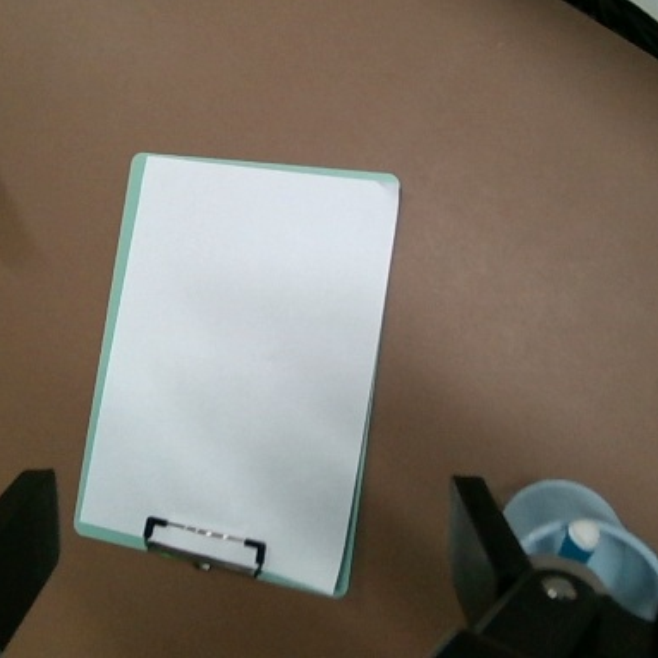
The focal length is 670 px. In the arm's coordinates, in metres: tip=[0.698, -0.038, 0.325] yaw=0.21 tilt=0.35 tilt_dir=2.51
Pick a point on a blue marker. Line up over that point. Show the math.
Blue marker: at (583, 540)
Spot straight below the gripper: (393, 393)
Offset right in the picture: about 0.104 m
Offset up in the picture: about -0.064 m
Picture right, in the arm's axes = (cos(yaw), sin(yaw)) = (cos(0.21), sin(0.21)) = (0.978, 0.208)
Picture up, in the arm's axes = (-sin(yaw), cos(yaw)) = (-0.208, 0.978)
Move = offset right * picture right + offset up * picture up = 0.104 * (0.978, 0.208) + (-0.064) * (-0.208, 0.978) = (0.115, -0.041) m
Goal = tip + move = (0.698, -0.038) + (0.115, -0.041) = (0.813, -0.079) m
Distance to move = sqrt(0.115^2 + (-0.041)^2) = 0.122 m
Lined up to begin with (within 0.02 m)? 0.122 >= 0.02, so no
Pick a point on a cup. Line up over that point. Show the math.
Cup: at (621, 571)
Spot straight below the gripper: (393, 393)
Offset right in the picture: about 0.136 m
Offset up in the picture: about -0.102 m
Picture right, in the arm's axes = (cos(yaw), sin(yaw)) = (cos(0.21), sin(0.21)) = (0.978, 0.208)
Picture up, in the arm's axes = (-sin(yaw), cos(yaw)) = (-0.208, 0.978)
Move = offset right * picture right + offset up * picture up = 0.136 * (0.978, 0.208) + (-0.102) * (-0.208, 0.978) = (0.154, -0.071) m
Goal = tip + move = (0.698, -0.038) + (0.154, -0.071) = (0.852, -0.109) m
Distance to move = sqrt(0.154^2 + (-0.071)^2) = 0.170 m
Lined up to begin with (within 0.02 m)? 0.170 >= 0.02, so no
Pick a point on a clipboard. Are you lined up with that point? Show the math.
Clipboard: at (244, 366)
Spot straight below the gripper: (393, 393)
Offset right in the picture: about -0.112 m
Offset up in the picture: about 0.020 m
Picture right, in the arm's axes = (cos(yaw), sin(yaw)) = (cos(0.21), sin(0.21)) = (0.978, 0.208)
Picture up, in the arm's axes = (-sin(yaw), cos(yaw)) = (-0.208, 0.978)
Move = offset right * picture right + offset up * picture up = -0.112 * (0.978, 0.208) + 0.020 * (-0.208, 0.978) = (-0.114, -0.004) m
Goal = tip + move = (0.698, -0.038) + (-0.114, -0.004) = (0.584, -0.042) m
Distance to move = sqrt((-0.114)^2 + (-0.004)^2) = 0.114 m
Lined up (within 0.02 m)? 0.114 >= 0.02, so no
